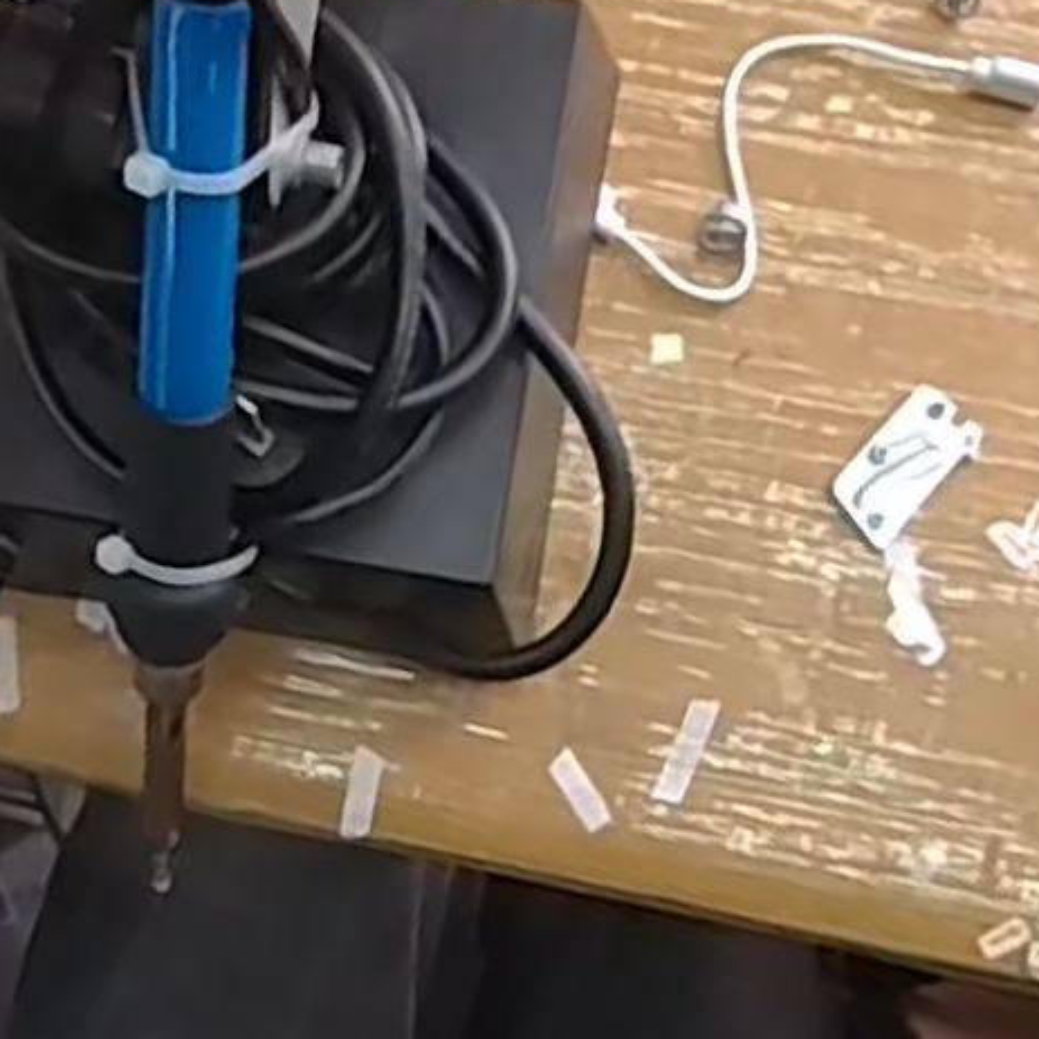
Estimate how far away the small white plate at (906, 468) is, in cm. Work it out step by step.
Edge pixels: (957, 407), (850, 521)
True size: about 3.4 cm
Size in the image = sqrt((957 - 850)^2 + (521 - 407)^2) = 156 px
Focal length: about 1540 px
Distance from the camera = focal length * true size / size in the image = 1540 * 3.4 / 156 = 33.6 cm
